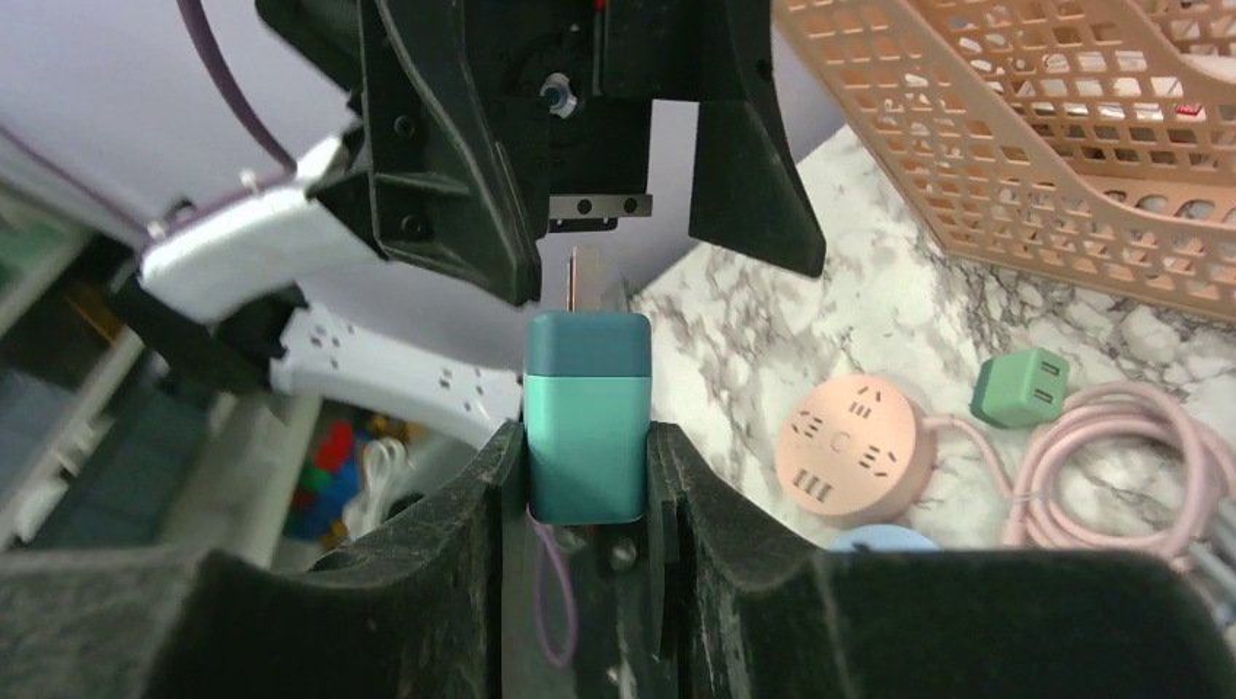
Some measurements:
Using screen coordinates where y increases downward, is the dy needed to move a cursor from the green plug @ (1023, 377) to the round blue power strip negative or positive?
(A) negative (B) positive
B
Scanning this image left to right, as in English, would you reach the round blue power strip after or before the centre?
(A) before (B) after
B
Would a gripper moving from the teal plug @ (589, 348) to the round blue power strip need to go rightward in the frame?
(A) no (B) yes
B
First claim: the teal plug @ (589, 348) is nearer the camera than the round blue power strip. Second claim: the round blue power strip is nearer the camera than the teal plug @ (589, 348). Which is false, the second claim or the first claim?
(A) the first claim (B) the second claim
B
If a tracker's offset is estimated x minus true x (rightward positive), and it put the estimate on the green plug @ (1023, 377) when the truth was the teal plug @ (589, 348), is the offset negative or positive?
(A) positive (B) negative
A
